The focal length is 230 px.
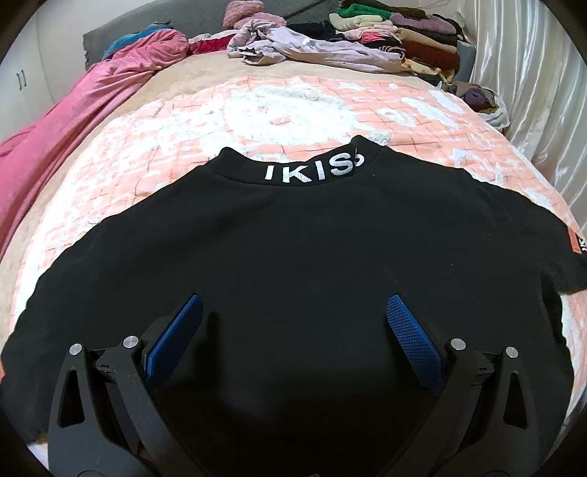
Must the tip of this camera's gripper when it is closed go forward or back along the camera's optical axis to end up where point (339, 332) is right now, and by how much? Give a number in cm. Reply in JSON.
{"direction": "back", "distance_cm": 2.2}

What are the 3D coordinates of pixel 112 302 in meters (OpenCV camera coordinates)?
(-0.118, 0.045, 0.107)

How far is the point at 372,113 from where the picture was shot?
0.293m

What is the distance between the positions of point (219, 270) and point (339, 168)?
122 mm

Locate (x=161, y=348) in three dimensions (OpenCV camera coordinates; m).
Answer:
(-0.050, 0.044, 0.067)

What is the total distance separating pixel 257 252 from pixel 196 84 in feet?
1.812

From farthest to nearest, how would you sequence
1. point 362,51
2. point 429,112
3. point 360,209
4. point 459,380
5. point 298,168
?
point 362,51 > point 429,112 > point 298,168 > point 360,209 > point 459,380

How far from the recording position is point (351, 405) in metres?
0.086

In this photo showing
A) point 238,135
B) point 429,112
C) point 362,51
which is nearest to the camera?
point 238,135

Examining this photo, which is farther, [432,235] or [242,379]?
[432,235]

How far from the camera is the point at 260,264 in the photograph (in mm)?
132

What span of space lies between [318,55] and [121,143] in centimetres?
59.6

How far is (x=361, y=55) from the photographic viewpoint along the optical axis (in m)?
0.513

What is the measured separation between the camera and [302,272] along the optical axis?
130mm

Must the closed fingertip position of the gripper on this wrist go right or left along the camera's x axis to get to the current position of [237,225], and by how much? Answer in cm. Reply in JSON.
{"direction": "left", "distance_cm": 3.6}

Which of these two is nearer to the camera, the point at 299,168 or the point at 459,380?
the point at 459,380

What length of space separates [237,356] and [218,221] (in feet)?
0.281

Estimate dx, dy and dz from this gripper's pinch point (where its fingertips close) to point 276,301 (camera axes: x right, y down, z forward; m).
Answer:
(-0.009, 0.002, -0.011)

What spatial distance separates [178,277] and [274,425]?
99 millimetres

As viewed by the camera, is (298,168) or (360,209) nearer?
(360,209)

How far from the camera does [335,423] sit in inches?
3.15

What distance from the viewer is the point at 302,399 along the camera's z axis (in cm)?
8.9

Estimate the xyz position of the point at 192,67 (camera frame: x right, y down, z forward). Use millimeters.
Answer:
(-405, -666, 656)

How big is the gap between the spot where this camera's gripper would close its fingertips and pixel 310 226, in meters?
0.045

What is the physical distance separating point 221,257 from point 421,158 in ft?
0.764

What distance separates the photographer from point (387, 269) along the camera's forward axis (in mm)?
131

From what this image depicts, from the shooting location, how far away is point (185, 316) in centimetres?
9.1
